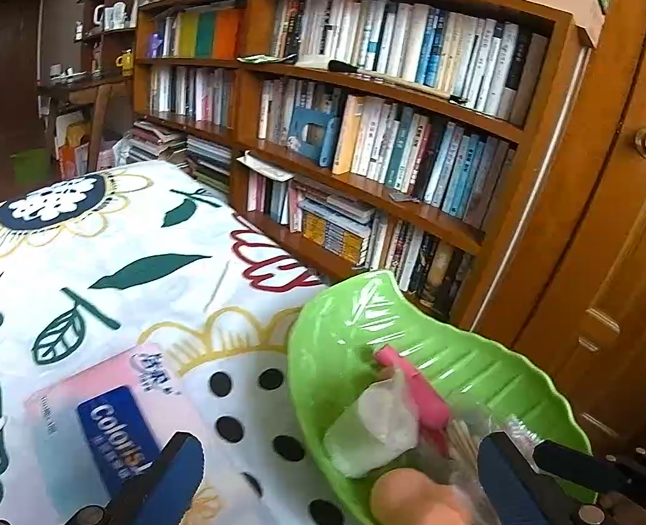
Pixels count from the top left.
In this image, the spot at pixel x=260, y=104 is behind the spot at pixel x=145, y=253 by roughly thirty inches.
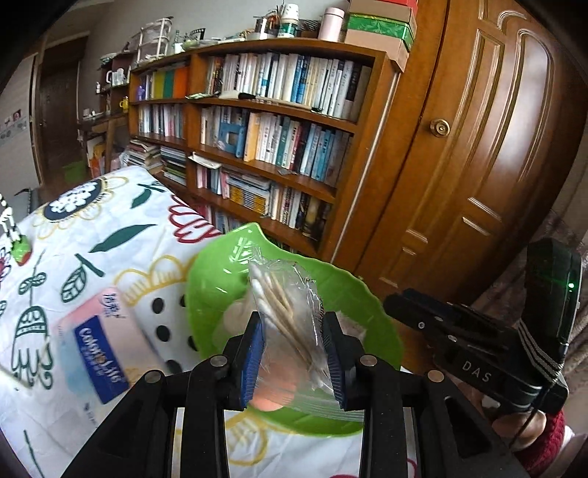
In this image, the spot at pixel x=408, y=237 is behind the spot at pixel x=153, y=298 by roughly twenty-six inches.
